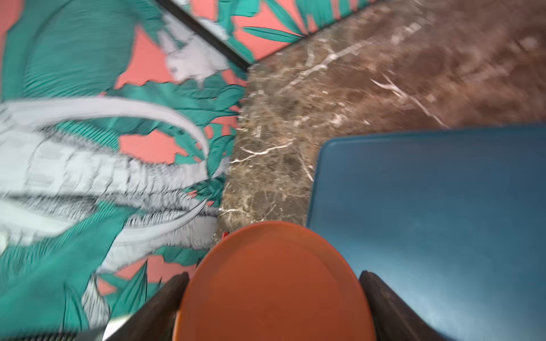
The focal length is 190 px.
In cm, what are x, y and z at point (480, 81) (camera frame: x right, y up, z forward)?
(30.6, 12.7, 27.8)

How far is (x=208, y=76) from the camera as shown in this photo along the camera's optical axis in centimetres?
66.6

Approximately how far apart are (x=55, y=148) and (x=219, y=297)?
0.591 m

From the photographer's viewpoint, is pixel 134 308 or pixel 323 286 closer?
pixel 323 286

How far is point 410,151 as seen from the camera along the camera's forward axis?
316mm

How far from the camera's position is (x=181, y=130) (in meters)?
0.614

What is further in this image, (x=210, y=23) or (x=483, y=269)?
(x=210, y=23)

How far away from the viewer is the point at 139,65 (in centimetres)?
53.0

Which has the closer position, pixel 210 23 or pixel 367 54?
pixel 367 54

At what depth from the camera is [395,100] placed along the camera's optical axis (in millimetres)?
351

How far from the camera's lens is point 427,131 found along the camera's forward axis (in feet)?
1.006

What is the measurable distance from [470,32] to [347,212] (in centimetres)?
32.8

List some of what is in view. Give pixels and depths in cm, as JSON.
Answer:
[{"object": "brown-orange lid", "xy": [274, 295], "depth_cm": 8.0}]

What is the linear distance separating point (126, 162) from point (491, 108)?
74.6cm

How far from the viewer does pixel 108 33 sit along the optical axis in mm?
482

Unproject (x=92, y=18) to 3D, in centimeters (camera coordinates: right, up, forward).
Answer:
(-43.0, 35.4, 46.2)

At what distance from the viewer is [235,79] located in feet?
2.432

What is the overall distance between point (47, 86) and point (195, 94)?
0.331 metres
